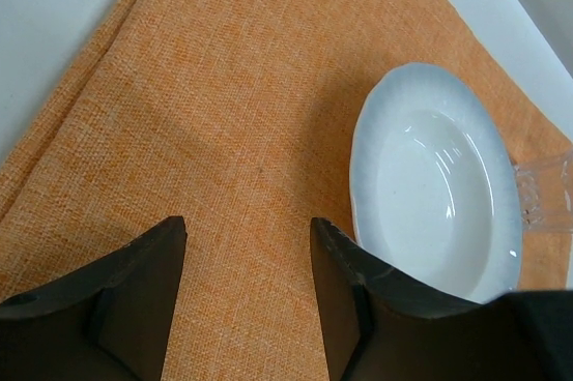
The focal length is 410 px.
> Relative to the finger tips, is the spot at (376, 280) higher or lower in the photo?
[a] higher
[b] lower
[b]
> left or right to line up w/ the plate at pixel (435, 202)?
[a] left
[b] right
[b]
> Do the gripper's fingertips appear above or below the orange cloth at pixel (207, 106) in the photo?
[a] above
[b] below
[b]
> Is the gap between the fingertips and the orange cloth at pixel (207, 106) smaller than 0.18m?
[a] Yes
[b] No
[a]
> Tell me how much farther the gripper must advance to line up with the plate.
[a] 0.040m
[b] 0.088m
[b]
